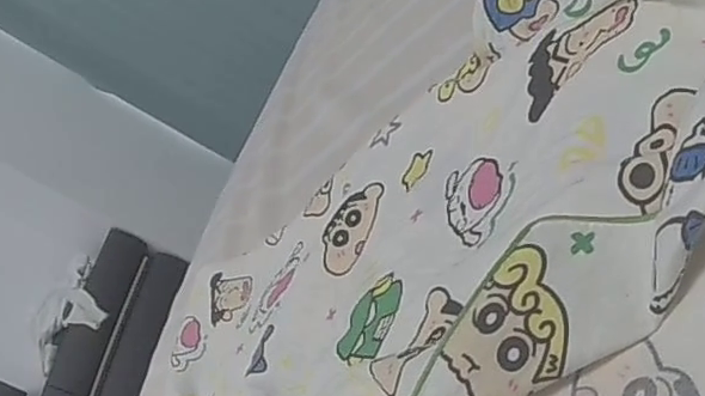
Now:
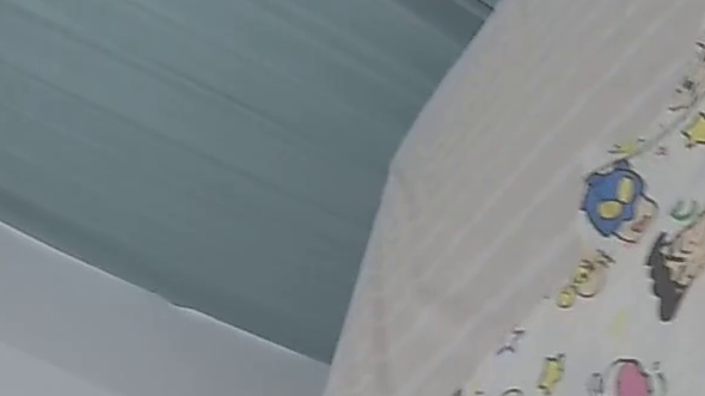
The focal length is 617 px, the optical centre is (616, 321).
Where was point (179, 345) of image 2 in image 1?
[96, 129]
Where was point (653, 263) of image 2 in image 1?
[536, 61]
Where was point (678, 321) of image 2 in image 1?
[543, 121]
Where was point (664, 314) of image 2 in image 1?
[534, 113]
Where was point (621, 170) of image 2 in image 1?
out of view
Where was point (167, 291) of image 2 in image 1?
[92, 71]
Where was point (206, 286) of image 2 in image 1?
[132, 71]
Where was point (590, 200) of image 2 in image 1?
out of view
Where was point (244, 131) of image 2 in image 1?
out of view
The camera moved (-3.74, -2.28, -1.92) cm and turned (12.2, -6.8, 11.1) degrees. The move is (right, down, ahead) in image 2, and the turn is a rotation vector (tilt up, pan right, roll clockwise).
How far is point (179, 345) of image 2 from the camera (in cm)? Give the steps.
In image 1: (96, 129)
Lens distortion: too large to triangulate
Depth ~ 205.4 cm
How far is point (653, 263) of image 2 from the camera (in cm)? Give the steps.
In image 1: (536, 61)
Lens distortion: too large to triangulate
Depth ~ 29.8 cm
